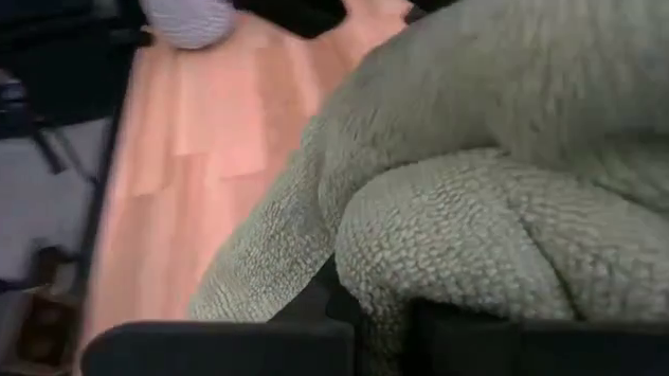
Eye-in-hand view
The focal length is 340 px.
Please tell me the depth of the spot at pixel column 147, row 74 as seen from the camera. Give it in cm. 40.5
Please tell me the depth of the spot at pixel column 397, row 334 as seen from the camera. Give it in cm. 6.8
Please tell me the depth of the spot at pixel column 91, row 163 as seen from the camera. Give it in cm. 32.1
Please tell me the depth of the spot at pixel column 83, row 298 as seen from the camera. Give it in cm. 23.9
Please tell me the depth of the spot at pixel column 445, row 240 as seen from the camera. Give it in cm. 6.4
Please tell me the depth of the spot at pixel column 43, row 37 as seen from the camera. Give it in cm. 45.5
